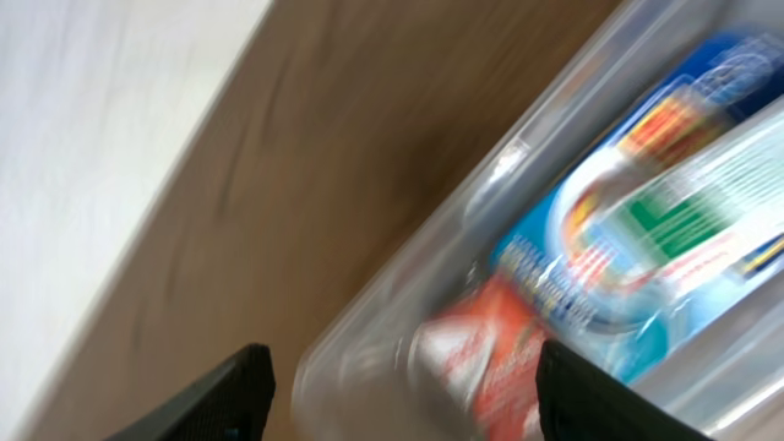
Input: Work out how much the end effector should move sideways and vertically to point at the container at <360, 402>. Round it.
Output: left: 3 cm, down: 19 cm
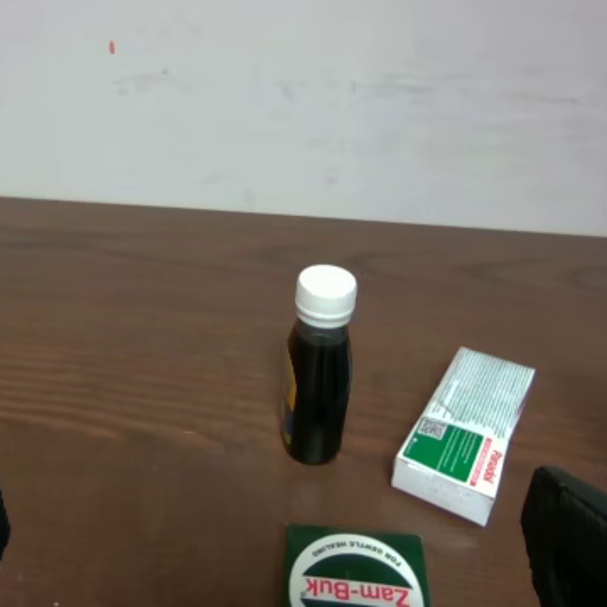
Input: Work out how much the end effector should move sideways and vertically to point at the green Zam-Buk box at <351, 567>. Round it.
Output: right: 4 cm, down: 13 cm
